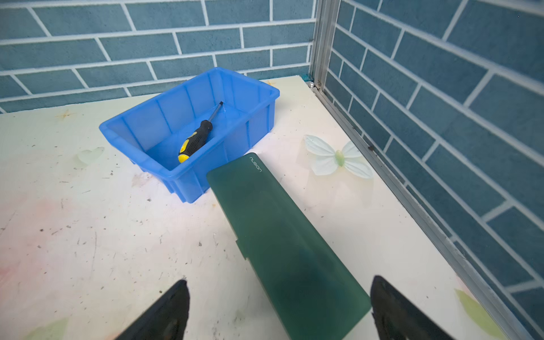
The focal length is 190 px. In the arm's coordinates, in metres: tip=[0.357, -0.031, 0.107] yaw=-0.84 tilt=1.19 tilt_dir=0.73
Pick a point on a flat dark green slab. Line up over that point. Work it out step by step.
Flat dark green slab: pixel (279, 235)
Where the gripper would land: (272, 312)
Offset right in the picture ≈ 0.007 m
Offset up in the picture ≈ 0.061 m
Picture right, in the arm's axes = (cos(yaw), sin(yaw)) = (cos(-0.84), sin(-0.84)) = (0.667, -0.745)
Picture up, in the arm's axes = (-sin(yaw), cos(yaw)) = (0.745, 0.667)
Move = offset right * picture right + offset up * picture up = 0.007 * (0.667, -0.745) + 0.061 * (0.745, 0.667) = (0.050, 0.035) m
New position = tip + move = (0.357, -0.031) + (0.050, 0.035) = (0.407, 0.004) m
Length of the move = sqrt(0.050^2 + 0.035^2) = 0.061 m
Lined up before the move (within 0.02 m)? 0.061 >= 0.02, so no
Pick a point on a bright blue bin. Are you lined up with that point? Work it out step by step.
Bright blue bin: pixel (188, 179)
Where the gripper would land: (272, 312)
Offset right in the picture ≈ -0.098 m
Offset up in the picture ≈ 0.113 m
Picture right, in the arm's axes = (cos(yaw), sin(yaw)) = (cos(-0.84), sin(-0.84)) = (0.667, -0.745)
Picture up, in the arm's axes = (-sin(yaw), cos(yaw)) = (0.745, 0.667)
Move = offset right * picture right + offset up * picture up = -0.098 * (0.667, -0.745) + 0.113 * (0.745, 0.667) = (0.019, 0.148) m
New position = tip + move = (0.357, -0.031) + (0.019, 0.148) = (0.376, 0.117) m
Length of the move = sqrt(0.019^2 + 0.148^2) = 0.149 m
Lined up (within 0.02 m)? 0.149 >= 0.02, so no
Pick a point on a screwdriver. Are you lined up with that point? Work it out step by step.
Screwdriver: pixel (195, 141)
Where the gripper would land: (272, 312)
Offset right in the picture ≈ -0.111 m
Offset up in the picture ≈ 0.186 m
Picture right, in the arm's axes = (cos(yaw), sin(yaw)) = (cos(-0.84), sin(-0.84)) = (0.667, -0.745)
Picture up, in the arm's axes = (-sin(yaw), cos(yaw)) = (0.745, 0.667)
Move = offset right * picture right + offset up * picture up = -0.111 * (0.667, -0.745) + 0.186 * (0.745, 0.667) = (0.065, 0.207) m
New position = tip + move = (0.357, -0.031) + (0.065, 0.207) = (0.422, 0.176) m
Length of the move = sqrt(0.065^2 + 0.207^2) = 0.217 m
Lined up (within 0.02 m)? 0.217 >= 0.02, so no
